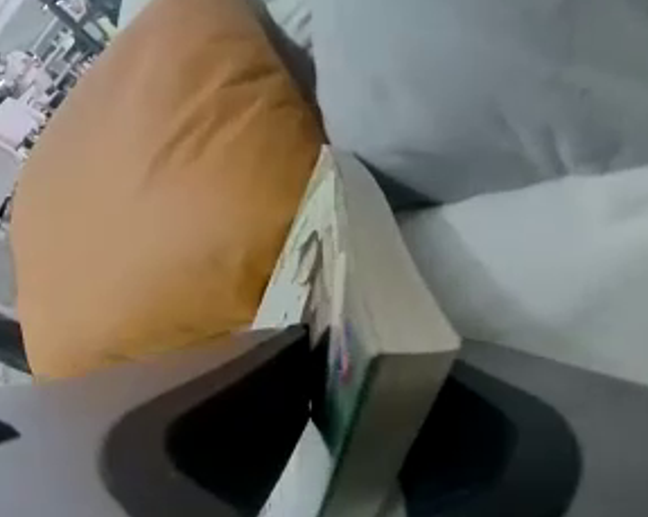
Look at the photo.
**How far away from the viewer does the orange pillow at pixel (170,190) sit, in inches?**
9.7

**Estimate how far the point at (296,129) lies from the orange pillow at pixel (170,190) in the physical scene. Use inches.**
4.2

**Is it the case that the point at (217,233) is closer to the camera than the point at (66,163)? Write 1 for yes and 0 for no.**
1

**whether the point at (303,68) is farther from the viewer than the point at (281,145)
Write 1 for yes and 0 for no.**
1

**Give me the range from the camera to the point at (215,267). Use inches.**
9.3

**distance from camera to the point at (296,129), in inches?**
9.5

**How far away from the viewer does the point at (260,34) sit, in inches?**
10.9

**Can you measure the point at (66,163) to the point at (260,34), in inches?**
10.0

